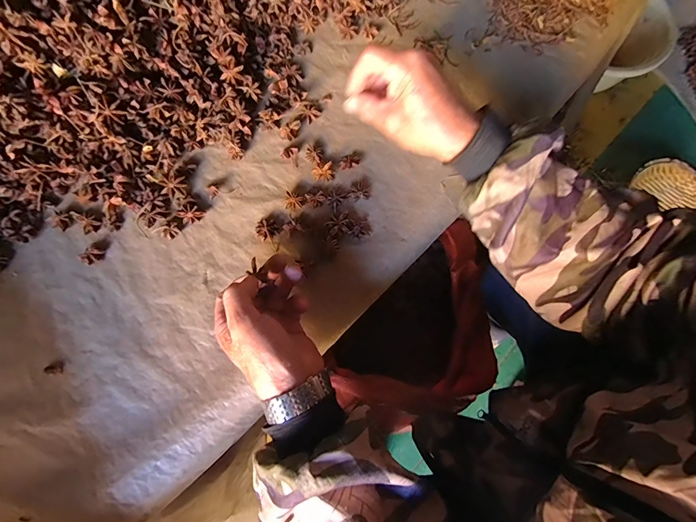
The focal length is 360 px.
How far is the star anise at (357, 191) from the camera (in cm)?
41.3
